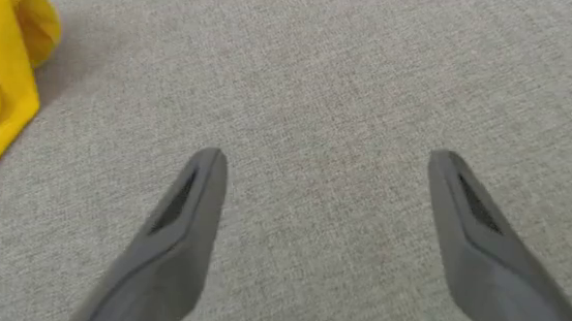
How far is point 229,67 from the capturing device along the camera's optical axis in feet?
0.678

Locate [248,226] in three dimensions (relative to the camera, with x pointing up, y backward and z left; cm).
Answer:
(-2.0, -16.2, 1.1)

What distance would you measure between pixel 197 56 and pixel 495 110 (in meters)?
0.123

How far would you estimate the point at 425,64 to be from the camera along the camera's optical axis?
0.183 m

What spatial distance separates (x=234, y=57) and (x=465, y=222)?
14.5 centimetres

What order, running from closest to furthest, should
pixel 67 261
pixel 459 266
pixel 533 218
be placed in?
1. pixel 459 266
2. pixel 533 218
3. pixel 67 261

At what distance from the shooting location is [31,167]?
0.655 ft

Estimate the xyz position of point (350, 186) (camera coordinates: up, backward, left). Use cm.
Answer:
(-0.8, -16.1, -2.0)

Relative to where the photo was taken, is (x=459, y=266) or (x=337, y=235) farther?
(x=337, y=235)

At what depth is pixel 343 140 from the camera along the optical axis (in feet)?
0.561

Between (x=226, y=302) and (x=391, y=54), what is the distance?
0.347ft

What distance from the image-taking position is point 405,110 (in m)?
0.172

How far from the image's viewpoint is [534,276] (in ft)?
0.247

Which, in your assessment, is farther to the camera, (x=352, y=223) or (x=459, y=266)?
(x=352, y=223)

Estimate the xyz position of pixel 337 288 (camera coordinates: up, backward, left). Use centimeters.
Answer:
(-3.5, -14.5, -1.4)

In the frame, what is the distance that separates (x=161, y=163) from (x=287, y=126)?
46mm

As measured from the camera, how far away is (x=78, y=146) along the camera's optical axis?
0.200 metres

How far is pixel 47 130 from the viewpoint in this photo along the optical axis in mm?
210

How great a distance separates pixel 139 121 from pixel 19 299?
7.1 cm

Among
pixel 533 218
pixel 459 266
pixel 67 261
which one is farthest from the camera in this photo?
pixel 67 261

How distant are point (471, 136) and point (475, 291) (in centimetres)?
8.9

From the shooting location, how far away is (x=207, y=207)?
0.310 feet

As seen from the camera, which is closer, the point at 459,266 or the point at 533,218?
the point at 459,266
